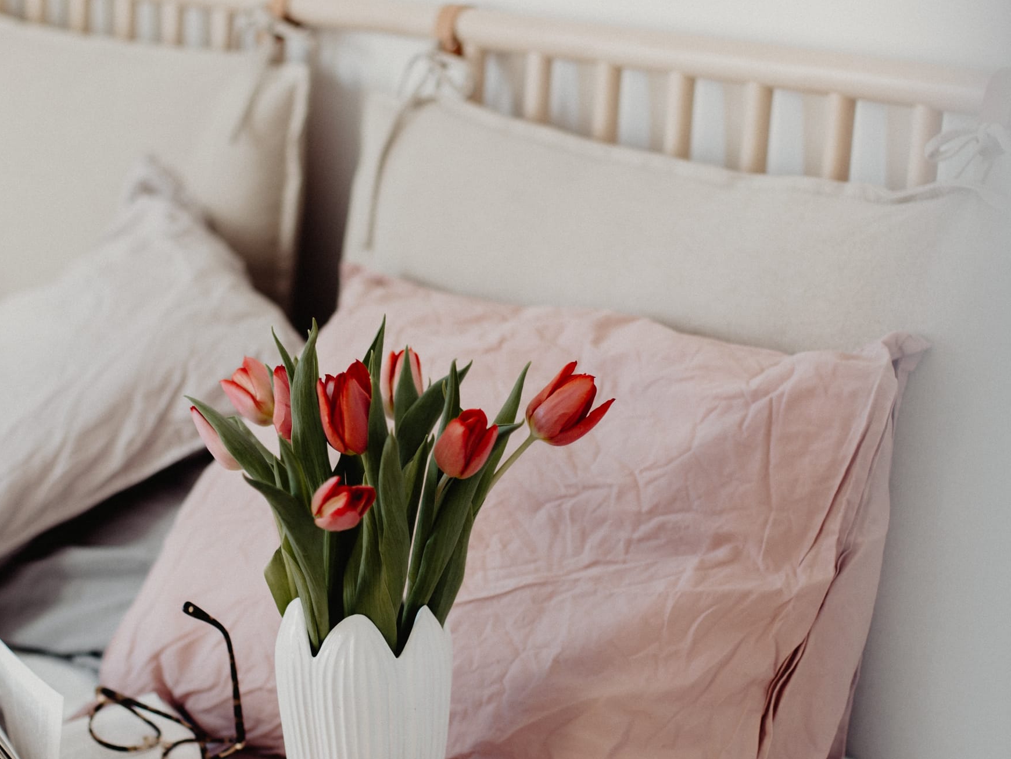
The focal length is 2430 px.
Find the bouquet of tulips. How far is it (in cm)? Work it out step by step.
Location: (379, 476)
Endpoints: (268, 501), (605, 413)
Apparent size = √((605 - 268)² + (501 - 413)²) = 348 px
Real size ≈ 23.0 cm
Depth = focal length × real size / apparent size = 2430 × 23.0 / 348 = 160.6 cm
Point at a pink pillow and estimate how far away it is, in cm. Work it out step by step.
Location: (605, 581)
Endpoints: (132, 609), (877, 567)
Apparent size = √((877 - 132)² + (609 - 567)²) = 746 px
Real size ≈ 53.9 cm
Depth = focal length × real size / apparent size = 2430 × 53.9 / 746 = 175.6 cm
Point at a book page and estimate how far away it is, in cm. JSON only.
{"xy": [31, 720], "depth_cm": 166.1}
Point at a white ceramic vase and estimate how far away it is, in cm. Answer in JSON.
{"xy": [367, 741], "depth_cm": 158.7}
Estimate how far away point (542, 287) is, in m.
2.040
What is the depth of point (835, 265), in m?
1.847
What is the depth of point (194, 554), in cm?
195.9
